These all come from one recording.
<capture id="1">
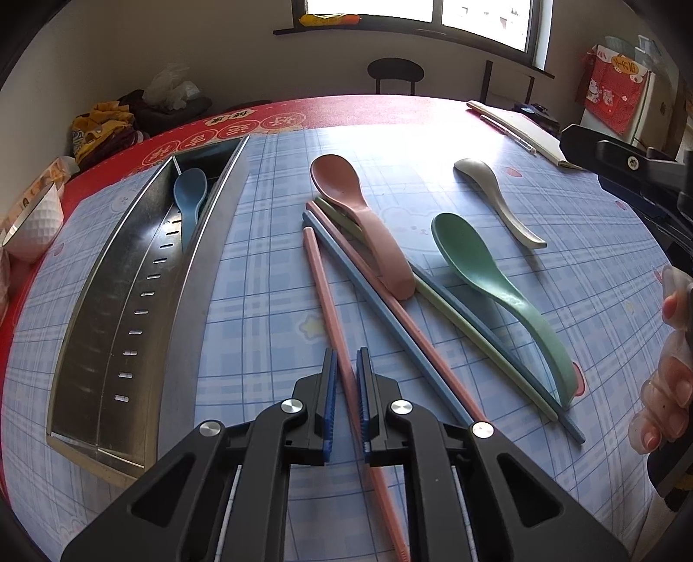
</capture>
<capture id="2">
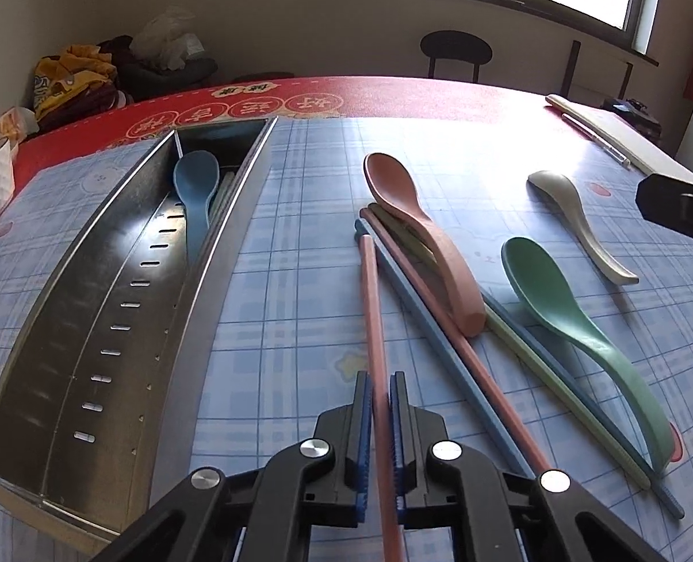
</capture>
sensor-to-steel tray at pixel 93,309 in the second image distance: 165 mm
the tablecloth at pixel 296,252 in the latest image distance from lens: 202 mm
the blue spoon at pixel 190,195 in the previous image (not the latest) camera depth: 206 mm
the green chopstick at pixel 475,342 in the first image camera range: 133 mm
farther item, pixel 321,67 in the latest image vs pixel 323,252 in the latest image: Pixel 321,67 in the latest image
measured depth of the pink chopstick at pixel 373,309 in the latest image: 150 mm
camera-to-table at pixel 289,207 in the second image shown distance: 234 mm
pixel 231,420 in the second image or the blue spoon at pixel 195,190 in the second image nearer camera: Pixel 231,420 in the second image
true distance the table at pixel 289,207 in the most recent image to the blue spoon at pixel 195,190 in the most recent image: 71 mm
